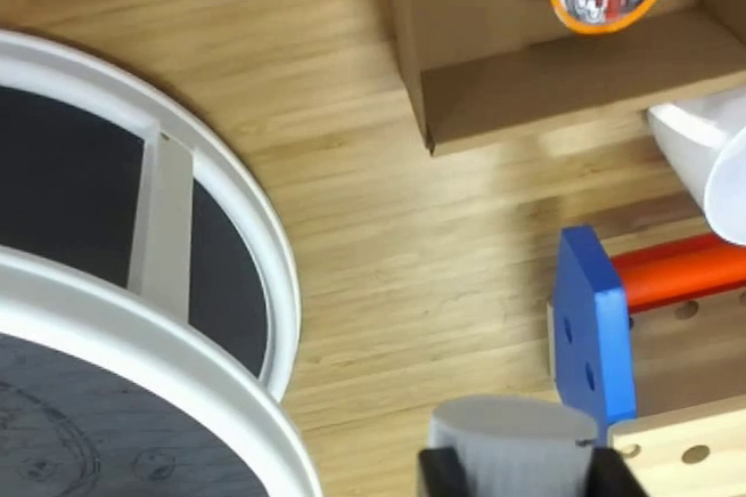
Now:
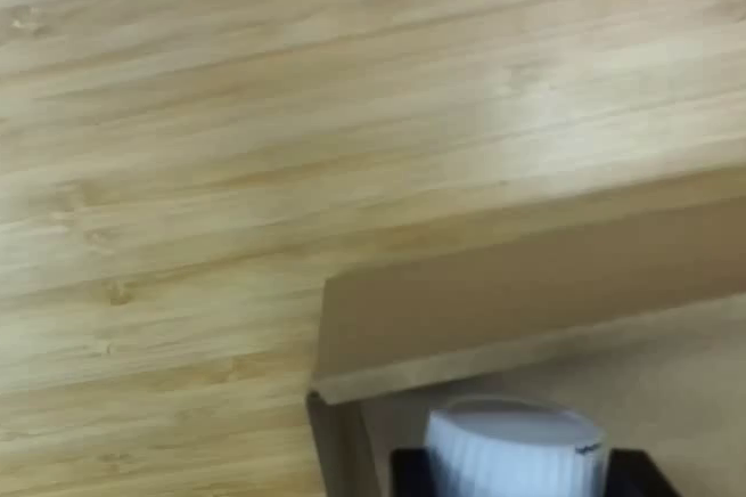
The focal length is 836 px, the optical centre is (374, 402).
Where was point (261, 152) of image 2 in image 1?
out of view
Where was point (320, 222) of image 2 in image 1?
out of view
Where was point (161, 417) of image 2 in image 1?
out of view
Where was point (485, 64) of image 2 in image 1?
out of view
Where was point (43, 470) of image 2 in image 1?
out of view
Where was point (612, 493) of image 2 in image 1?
on the gripper
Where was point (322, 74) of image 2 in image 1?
out of view
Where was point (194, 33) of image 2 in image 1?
out of view
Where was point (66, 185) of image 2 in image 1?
out of view
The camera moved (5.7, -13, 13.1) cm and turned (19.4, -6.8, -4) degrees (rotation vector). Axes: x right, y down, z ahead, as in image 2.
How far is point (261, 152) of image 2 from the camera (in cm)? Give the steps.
In image 1: out of view, so can't triangulate
Depth by eye ≈ 21.2 cm
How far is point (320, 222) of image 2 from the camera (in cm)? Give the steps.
In image 1: out of view, so can't triangulate
Depth by eye ≈ 21.9 cm
